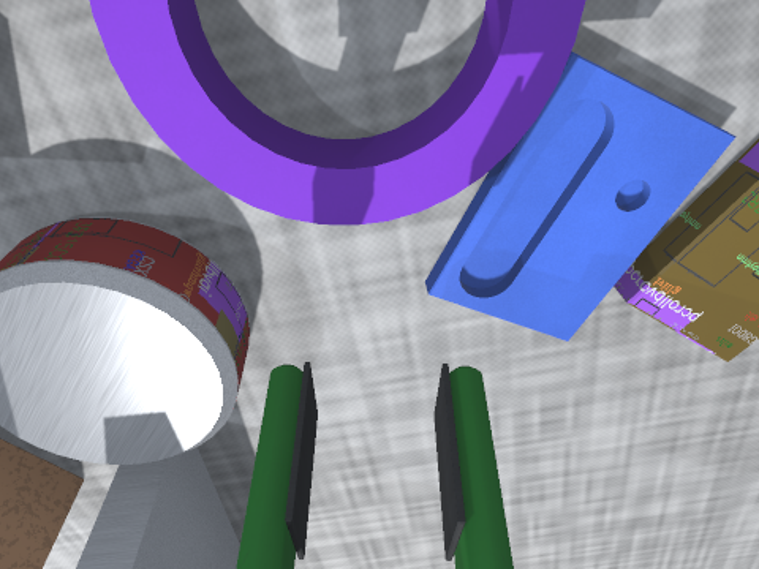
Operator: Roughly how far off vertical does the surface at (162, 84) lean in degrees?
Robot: Around 90 degrees.
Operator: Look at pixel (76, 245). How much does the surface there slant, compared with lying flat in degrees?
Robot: Around 90 degrees.
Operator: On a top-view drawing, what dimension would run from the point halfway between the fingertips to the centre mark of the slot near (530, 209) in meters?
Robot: Around 0.056 metres.
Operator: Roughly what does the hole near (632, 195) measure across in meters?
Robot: Around 0.011 metres.
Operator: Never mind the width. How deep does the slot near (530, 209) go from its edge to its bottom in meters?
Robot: Around 0.006 metres.
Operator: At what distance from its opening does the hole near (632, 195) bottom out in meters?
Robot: Around 0.005 metres.
